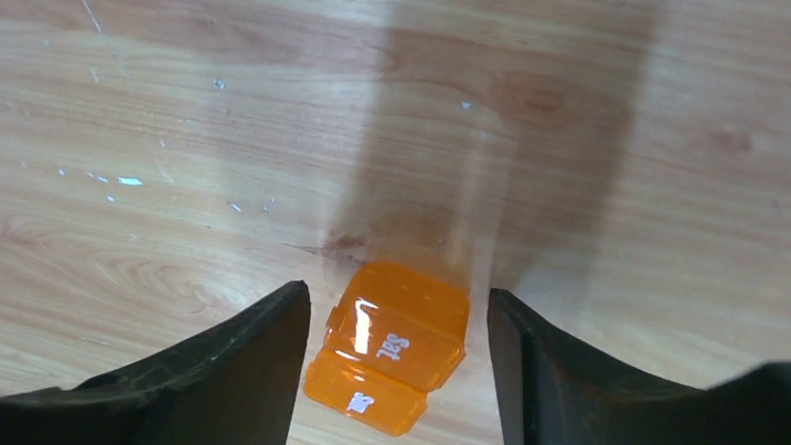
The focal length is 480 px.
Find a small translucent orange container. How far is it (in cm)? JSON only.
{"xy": [392, 352], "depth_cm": 14.0}
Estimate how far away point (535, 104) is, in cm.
11.7
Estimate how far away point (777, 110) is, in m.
0.106
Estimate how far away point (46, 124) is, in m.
0.152
